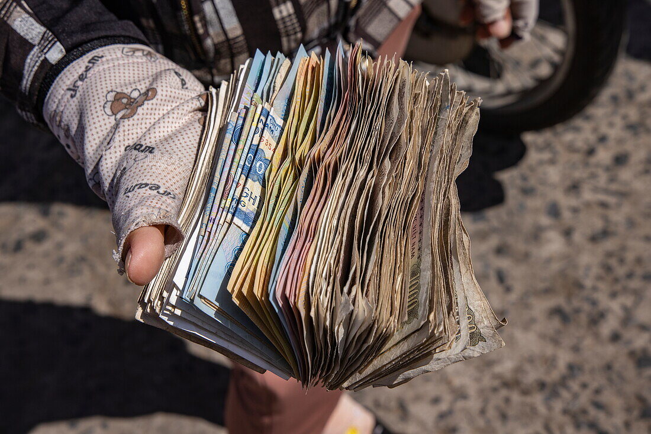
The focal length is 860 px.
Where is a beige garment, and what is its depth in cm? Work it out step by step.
Position in the image: (131, 132)
Opposite edges: (105, 46), (168, 255)
Span in pixels = sqrt((168 - 105)^2 + (255 - 46)^2) = 218 px
Physical span: about 10.0 cm
Distance = focal length * physical span / span in pixels = 860 * 10.0 / 218 = 39.4 cm
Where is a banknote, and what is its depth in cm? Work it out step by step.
Position in the image: (329, 223)
Opposite edges: (316, 384), (342, 44)
Span in pixels = sqrt((342 - 316)^2 + (384 - 44)^2) = 341 px
Physical span: about 14.7 cm
Distance = focal length * physical span / span in pixels = 860 * 14.7 / 341 = 37.1 cm
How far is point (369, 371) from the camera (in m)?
0.373
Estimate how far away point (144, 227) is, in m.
0.358
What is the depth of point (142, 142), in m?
0.383
